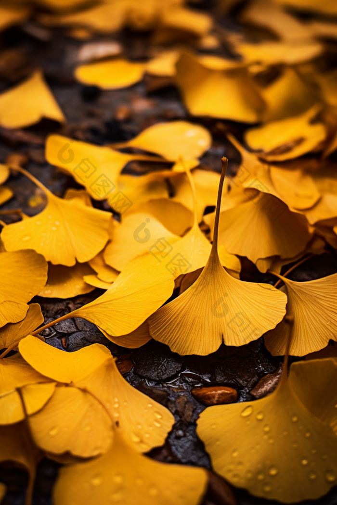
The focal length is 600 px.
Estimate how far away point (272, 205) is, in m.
0.31
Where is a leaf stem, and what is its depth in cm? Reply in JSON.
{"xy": [217, 206], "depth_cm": 26.9}
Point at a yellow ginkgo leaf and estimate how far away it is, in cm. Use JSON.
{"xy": [217, 308], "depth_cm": 27.2}
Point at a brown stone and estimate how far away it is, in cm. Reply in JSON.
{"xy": [214, 395], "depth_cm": 27.0}
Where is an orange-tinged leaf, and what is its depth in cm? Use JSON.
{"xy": [90, 163], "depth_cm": 35.2}
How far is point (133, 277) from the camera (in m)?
0.29
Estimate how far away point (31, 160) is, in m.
0.39
